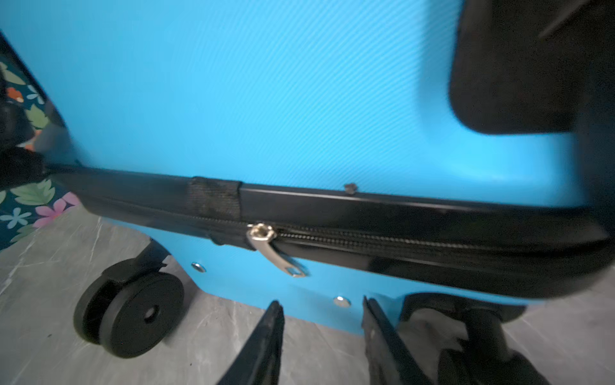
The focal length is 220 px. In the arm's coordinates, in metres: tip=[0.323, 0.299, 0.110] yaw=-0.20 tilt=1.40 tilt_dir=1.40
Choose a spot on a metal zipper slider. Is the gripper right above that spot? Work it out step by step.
Metal zipper slider: pixel (261, 233)
Spot straight below the gripper: (344, 379)
Gap right in the image ~ -0.019 m
Gap up in the image ~ 0.020 m
Image right, in the arm's axes = (cos(yaw), sin(yaw)) = (cos(-0.20), sin(-0.20)) = (0.980, -0.199)
Image up, in the arm's axes = (-sin(yaw), cos(yaw)) = (0.199, 0.980)
Move = gap right * image right + gap up * image up = -0.019 * (0.980, -0.199) + 0.020 * (0.199, 0.980) = (-0.015, 0.023) m
Target = tip + move = (0.323, 0.299) + (-0.015, 0.023) = (0.308, 0.322) m
Length of the move = sqrt((-0.015)**2 + 0.023**2) = 0.027 m
Lined up (within 0.02 m)? 0.027 >= 0.02, so no
